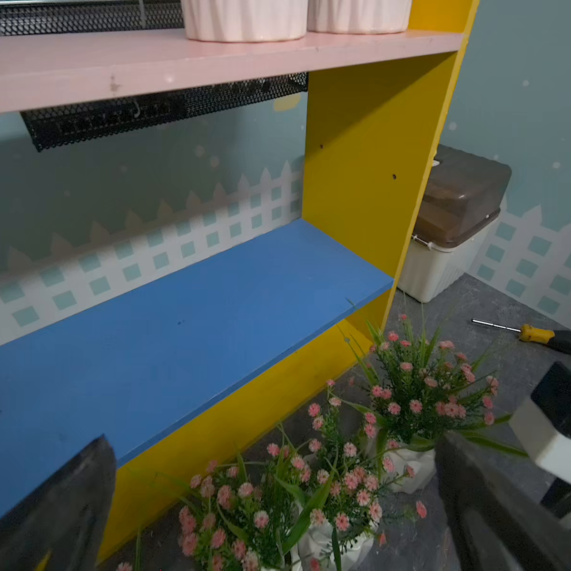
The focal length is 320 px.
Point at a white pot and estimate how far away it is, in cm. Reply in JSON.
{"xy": [219, 20], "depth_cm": 20.4}
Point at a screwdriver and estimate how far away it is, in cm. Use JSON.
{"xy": [568, 341], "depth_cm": 51.1}
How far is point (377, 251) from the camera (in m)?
0.447
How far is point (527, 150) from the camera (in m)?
0.550
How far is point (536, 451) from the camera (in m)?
0.164
